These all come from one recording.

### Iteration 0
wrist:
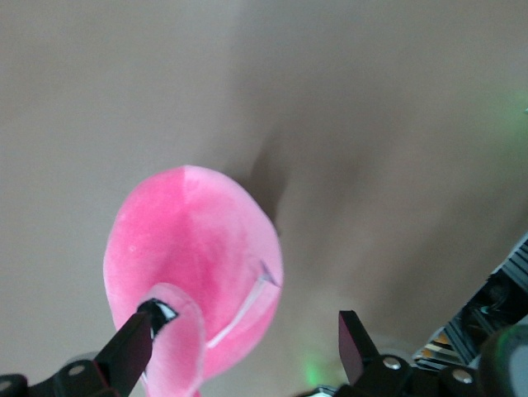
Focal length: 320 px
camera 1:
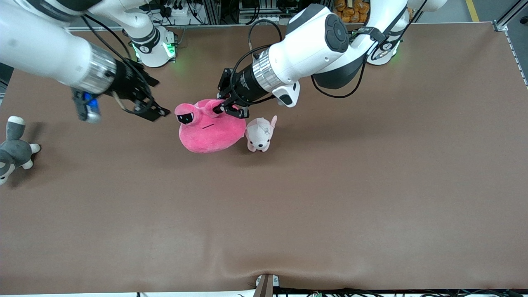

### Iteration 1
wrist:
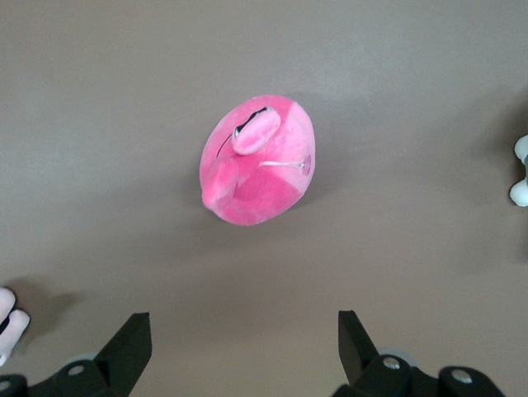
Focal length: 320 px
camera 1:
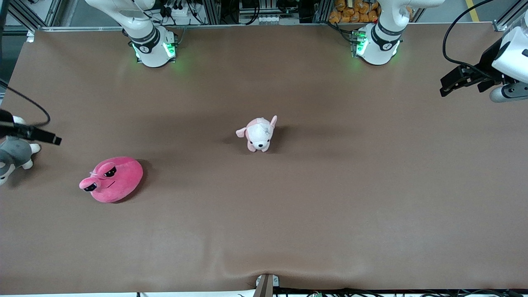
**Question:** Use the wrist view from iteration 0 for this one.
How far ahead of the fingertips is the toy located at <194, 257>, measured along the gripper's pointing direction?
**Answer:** 28mm.

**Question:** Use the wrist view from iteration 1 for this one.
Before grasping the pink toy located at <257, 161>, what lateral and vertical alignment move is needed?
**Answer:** 2mm right, 79mm up.

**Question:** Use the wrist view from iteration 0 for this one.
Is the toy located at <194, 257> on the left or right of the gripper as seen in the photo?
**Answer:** Left.

